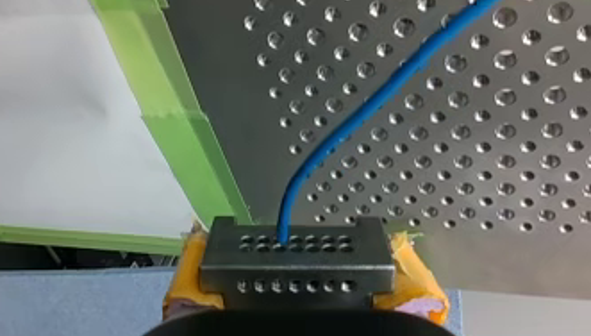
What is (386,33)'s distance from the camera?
0.241 metres

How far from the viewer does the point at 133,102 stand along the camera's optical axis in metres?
0.318

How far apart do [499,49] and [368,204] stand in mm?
127

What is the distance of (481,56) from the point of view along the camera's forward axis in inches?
9.33

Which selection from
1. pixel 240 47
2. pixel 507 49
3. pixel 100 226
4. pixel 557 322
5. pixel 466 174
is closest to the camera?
pixel 507 49

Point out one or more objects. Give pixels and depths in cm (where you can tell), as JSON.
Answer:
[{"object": "green tape", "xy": [181, 127], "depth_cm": 32.3}, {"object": "table", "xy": [531, 170], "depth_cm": 27.5}, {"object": "blue cable", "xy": [404, 74]}]

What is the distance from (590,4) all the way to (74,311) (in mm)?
458

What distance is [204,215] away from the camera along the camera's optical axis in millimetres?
383

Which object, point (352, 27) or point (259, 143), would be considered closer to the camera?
point (352, 27)

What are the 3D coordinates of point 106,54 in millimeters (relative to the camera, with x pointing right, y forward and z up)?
(-105, 298, 63)

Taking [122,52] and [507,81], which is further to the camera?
[122,52]

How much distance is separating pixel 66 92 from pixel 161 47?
8.9 cm

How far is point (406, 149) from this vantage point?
11.40 inches

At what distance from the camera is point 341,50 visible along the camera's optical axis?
0.847 ft

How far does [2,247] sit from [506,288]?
487 mm

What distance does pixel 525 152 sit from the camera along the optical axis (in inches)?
10.56

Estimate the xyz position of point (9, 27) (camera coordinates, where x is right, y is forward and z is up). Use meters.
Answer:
(-0.164, 0.309, 0.080)

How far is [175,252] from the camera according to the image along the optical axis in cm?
44.6
